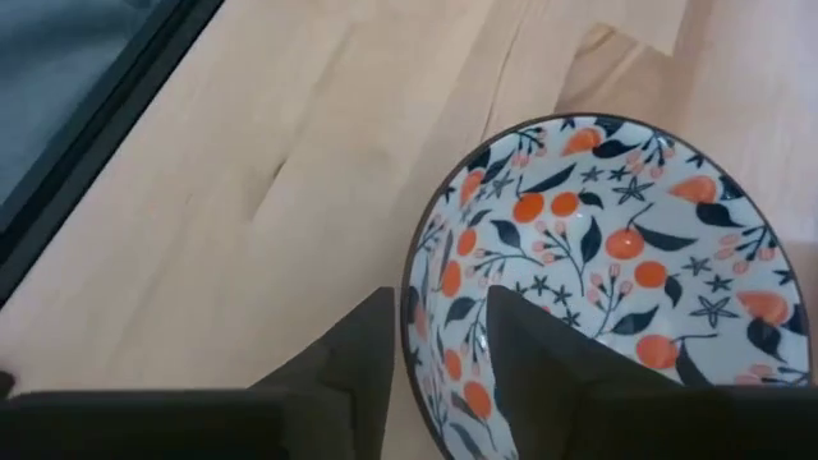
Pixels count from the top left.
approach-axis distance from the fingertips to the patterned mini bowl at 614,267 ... 41 mm
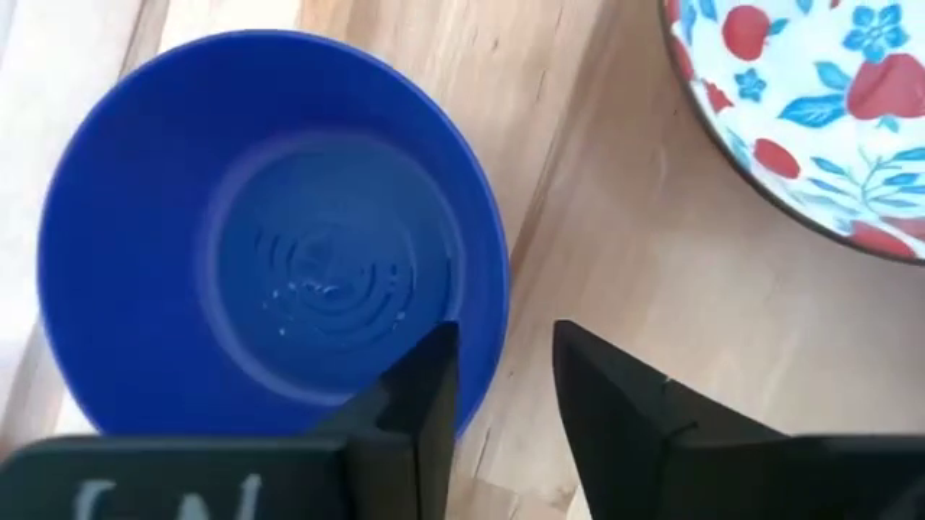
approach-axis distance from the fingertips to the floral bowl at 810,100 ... 54 mm
